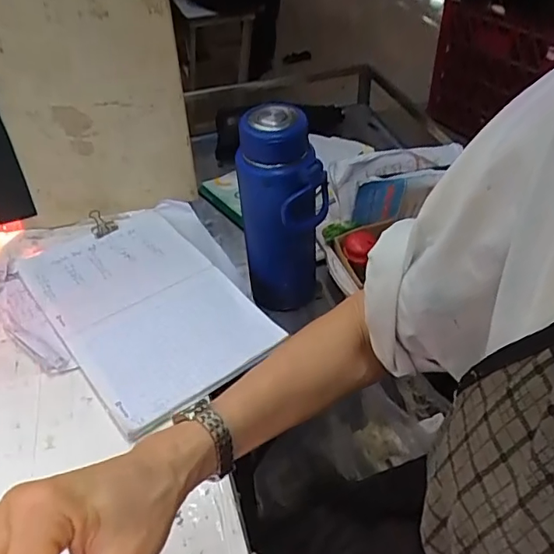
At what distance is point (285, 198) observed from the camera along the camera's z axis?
624 mm

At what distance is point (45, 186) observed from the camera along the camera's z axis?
701mm

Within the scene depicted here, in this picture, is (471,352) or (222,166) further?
(222,166)

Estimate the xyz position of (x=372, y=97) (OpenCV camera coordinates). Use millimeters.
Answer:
(217, -408, 1197)

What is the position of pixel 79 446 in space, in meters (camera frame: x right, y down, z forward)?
(-0.192, 0.164, 0.511)

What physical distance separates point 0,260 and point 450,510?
24.71 inches

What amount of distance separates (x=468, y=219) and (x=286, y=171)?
34.2 cm

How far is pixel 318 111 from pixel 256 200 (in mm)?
576

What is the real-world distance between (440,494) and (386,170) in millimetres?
574

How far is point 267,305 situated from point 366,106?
0.637m

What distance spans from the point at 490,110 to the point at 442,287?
2.143 meters

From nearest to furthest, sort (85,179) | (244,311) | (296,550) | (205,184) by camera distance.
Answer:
(296,550)
(244,311)
(85,179)
(205,184)

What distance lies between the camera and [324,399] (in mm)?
400

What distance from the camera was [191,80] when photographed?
7.324 feet

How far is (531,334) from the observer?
254 millimetres

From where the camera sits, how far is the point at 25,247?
718 mm

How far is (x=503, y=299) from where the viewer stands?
0.279 metres

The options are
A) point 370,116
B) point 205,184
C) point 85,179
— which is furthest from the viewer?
point 370,116

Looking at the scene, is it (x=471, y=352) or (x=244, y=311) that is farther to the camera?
(x=244, y=311)

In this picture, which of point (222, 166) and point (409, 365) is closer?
point (409, 365)

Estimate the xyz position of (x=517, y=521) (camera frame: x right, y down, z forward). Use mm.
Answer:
(113, 116, 248)

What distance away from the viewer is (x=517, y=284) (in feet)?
0.880

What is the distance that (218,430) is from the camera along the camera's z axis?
32.5 cm
